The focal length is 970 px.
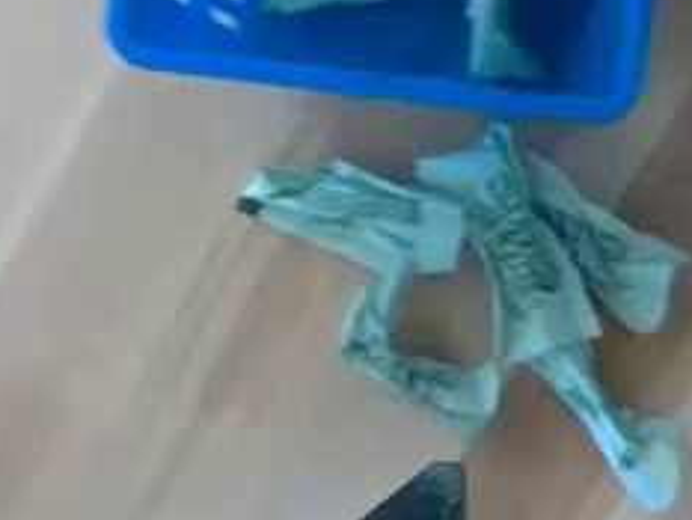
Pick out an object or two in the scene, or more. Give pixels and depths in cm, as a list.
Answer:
- basket (390,16): 26.4 cm

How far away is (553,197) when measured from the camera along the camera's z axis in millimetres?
242

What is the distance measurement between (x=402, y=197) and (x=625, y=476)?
93 millimetres

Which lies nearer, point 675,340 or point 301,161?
point 675,340

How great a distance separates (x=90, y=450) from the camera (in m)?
0.284

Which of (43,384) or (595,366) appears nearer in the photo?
(595,366)

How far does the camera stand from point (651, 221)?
0.252 meters

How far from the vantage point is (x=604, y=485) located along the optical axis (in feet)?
0.834

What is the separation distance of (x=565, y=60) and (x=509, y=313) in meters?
0.068

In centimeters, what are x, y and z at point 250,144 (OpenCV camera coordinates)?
(-2.4, -3.1, 27.4)

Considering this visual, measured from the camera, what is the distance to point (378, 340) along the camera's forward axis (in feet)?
0.826

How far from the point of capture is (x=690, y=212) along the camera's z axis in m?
0.250

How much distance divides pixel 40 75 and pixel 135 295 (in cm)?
6.5

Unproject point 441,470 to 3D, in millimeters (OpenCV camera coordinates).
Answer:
(27, 59, 264)

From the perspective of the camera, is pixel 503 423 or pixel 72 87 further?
pixel 72 87

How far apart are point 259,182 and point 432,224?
0.048 meters

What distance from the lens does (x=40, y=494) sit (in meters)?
0.287

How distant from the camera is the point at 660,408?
251 mm
